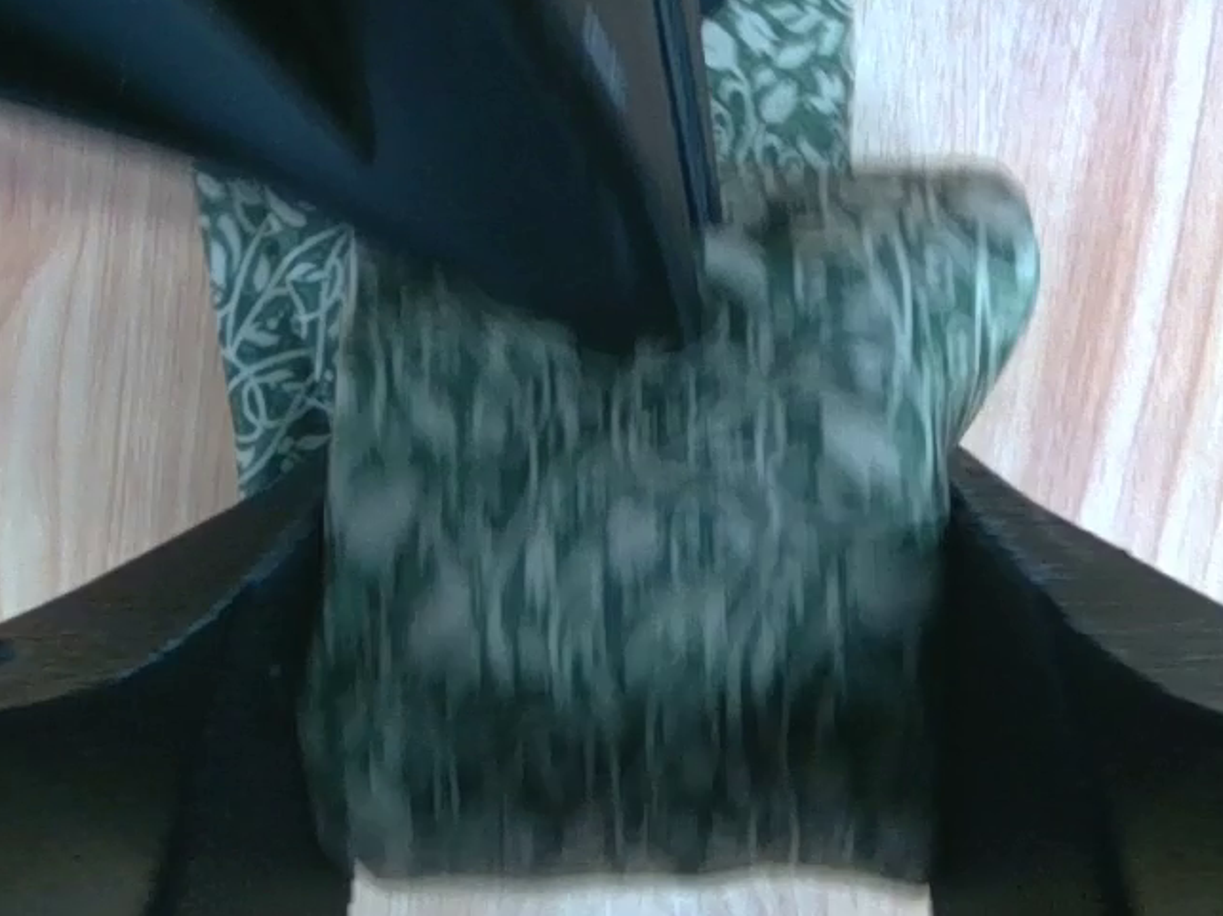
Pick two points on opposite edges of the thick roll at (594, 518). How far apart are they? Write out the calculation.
True size ≈ 5.3 cm
Edges: (326, 509), (941, 531)
Size in the image = √((941 − 326)² + (531 − 509)²) = 615 px
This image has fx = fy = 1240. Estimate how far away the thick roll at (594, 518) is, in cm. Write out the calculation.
Depth = focal length × true size ÷ size in the image = 1240 × 5.3 ÷ 615 = 10.7 cm
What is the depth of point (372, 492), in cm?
10.5
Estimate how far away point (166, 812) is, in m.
0.072
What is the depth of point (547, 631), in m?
0.101
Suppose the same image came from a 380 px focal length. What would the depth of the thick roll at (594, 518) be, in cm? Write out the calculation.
Depth = focal length × true size ÷ size in the image = 380 × 5.3 ÷ 615 = 3.3 cm
